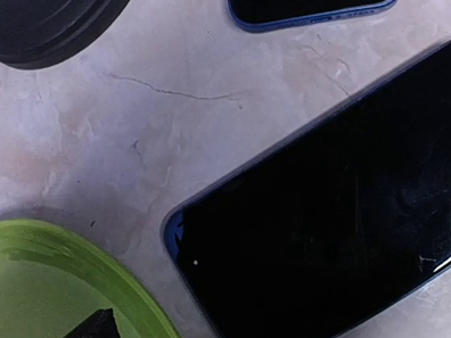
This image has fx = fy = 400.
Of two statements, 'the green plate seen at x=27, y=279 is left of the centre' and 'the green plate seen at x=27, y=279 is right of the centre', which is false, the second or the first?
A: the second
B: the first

A

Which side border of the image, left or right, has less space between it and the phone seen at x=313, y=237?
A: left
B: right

B

